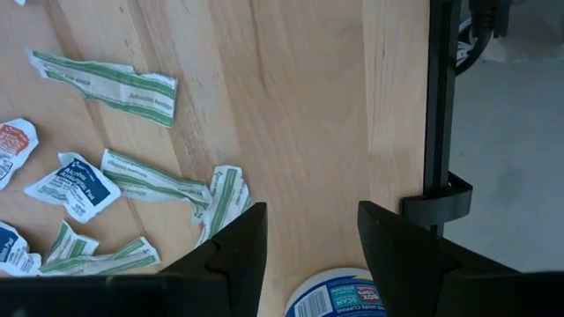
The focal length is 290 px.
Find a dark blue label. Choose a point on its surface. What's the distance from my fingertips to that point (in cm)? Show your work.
Where the fingertips would meet: pixel (310, 211), depth ≈ 11.0 cm
Dark blue label: pixel (77, 172), depth ≈ 20.0 cm
Ahead = object depth − fingertip depth = 20.0 − 11.0 = 9.0 cm
Right of the fingertips ≈ -15.7 cm
Down from the fingertips ≈ -1.1 cm
Straight-line distance = √(ahead² + right² + down²) = √(9.0² + (-15.7)² + (-1.1)²) = 18.1 cm
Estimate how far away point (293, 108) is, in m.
0.20
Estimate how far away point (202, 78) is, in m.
0.18
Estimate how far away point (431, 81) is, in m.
0.20
